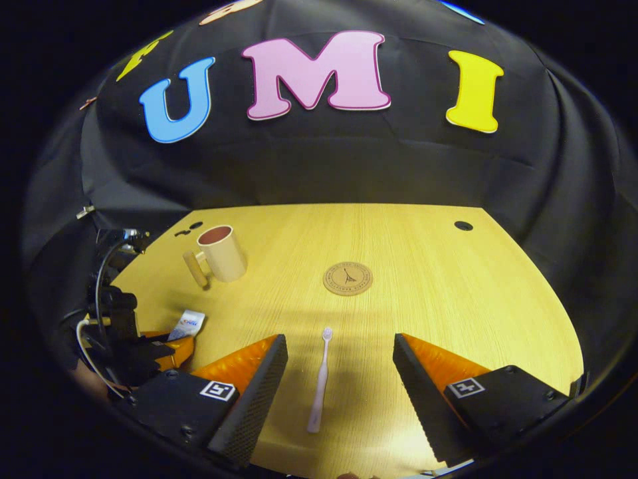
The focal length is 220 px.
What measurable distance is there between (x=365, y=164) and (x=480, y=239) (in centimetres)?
38.0

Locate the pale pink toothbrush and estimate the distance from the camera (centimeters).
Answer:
(320, 379), 21.1 centimeters

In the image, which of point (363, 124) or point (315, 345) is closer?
point (315, 345)

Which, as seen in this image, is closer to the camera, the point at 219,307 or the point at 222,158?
the point at 219,307

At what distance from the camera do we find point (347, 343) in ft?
0.852

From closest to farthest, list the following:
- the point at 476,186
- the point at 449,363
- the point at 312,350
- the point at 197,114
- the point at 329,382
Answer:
the point at 449,363, the point at 329,382, the point at 312,350, the point at 197,114, the point at 476,186

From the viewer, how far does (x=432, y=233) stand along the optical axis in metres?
0.475

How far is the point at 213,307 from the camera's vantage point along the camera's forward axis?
0.335 meters

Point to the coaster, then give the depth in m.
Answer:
(347, 279), 0.375 m

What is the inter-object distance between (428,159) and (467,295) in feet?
1.337

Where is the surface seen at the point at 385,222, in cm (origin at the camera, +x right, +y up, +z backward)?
(17.3, 5.1, -53.9)

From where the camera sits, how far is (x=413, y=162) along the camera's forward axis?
504 millimetres

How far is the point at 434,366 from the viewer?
0.085m

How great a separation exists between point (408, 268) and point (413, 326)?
145 mm

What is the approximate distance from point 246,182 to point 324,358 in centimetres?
59.0

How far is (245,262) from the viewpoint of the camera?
16.61 inches

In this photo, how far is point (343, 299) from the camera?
335 millimetres

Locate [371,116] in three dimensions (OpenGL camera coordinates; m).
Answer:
(0.125, 0.348, -0.434)

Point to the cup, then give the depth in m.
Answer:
[221,253], 0.356 m

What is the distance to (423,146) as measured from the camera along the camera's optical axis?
0.464 m
